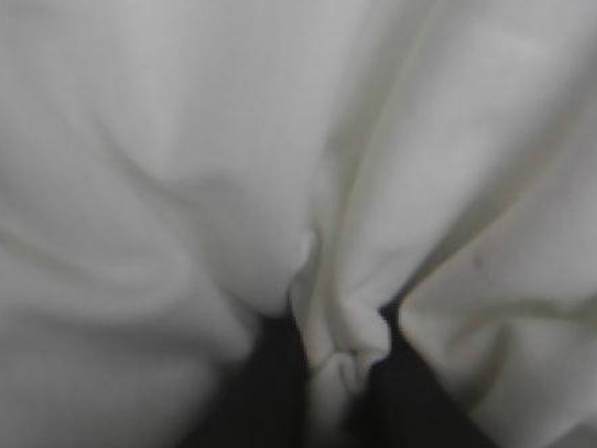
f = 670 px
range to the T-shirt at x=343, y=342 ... 10.6 cm.
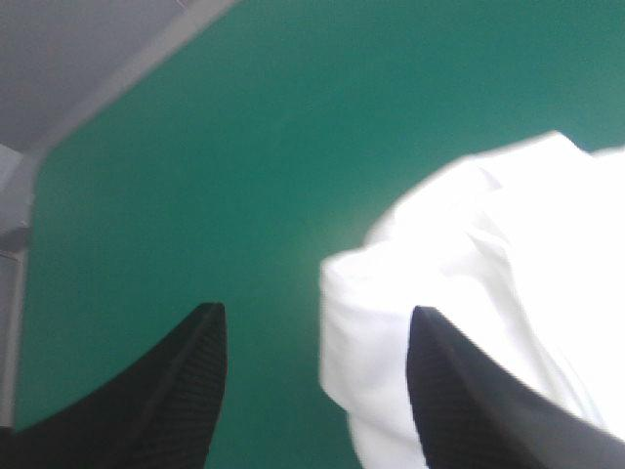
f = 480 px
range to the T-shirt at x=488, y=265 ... 23.2 cm.
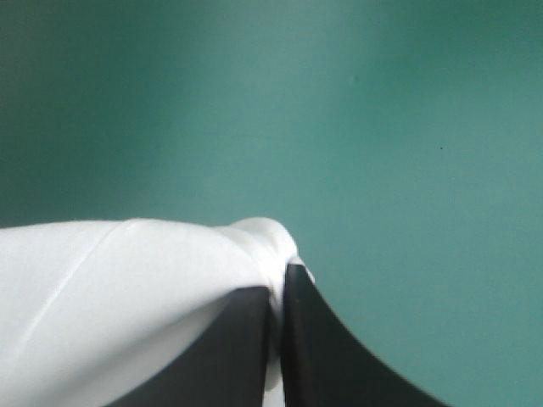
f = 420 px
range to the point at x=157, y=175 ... 22.8 cm.
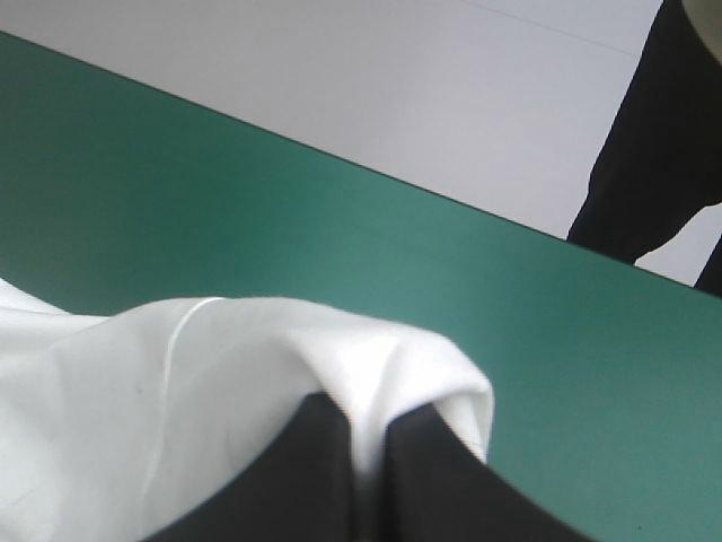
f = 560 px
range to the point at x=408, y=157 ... 137.8 cm.
